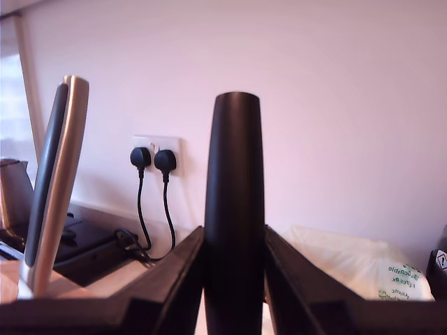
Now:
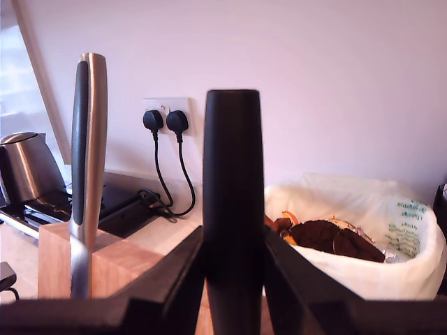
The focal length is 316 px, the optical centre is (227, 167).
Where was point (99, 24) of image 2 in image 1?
[99, 61]
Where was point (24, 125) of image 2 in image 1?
[11, 152]
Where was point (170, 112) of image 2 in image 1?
[159, 150]
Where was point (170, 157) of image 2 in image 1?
[154, 197]
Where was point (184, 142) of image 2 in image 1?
[170, 182]
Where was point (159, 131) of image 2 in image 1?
[146, 169]
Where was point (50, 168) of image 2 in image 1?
[27, 198]
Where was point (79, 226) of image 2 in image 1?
[30, 268]
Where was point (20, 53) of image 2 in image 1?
[17, 81]
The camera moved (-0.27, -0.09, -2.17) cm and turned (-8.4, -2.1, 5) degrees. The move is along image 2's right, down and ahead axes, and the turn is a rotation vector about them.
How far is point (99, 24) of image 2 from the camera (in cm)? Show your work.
In image 1: (99, 61)
Lens distortion: small
With the camera's turn undone = (99, 61) rotated by (8.4, 2.1, -5) degrees = (94, 20)
Disparity in x = 94 - 99 = -5 px, too small to triangulate
Depth by eye ≈ 74.8 cm
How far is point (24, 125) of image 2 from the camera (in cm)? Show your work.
In image 1: (11, 152)
Lens distortion: small
With the camera's turn undone = (11, 152) rotated by (8.4, 2.1, -5) degrees = (22, 124)
Disparity in x = 22 - 24 = -2 px, too small to triangulate
Depth by eye ≈ 112.2 cm
